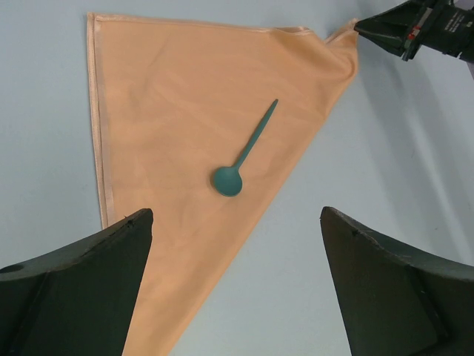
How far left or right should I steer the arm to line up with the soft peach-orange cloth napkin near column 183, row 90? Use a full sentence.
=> Relative to the jaws, the side-to-side position of the soft peach-orange cloth napkin is 7.4 cm to the left.
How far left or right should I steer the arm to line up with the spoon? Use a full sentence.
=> Relative to the jaws, the side-to-side position of the spoon is 1.3 cm to the left.
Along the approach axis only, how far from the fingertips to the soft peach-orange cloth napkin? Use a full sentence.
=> The axial distance from the jaws to the soft peach-orange cloth napkin is 26.6 cm.
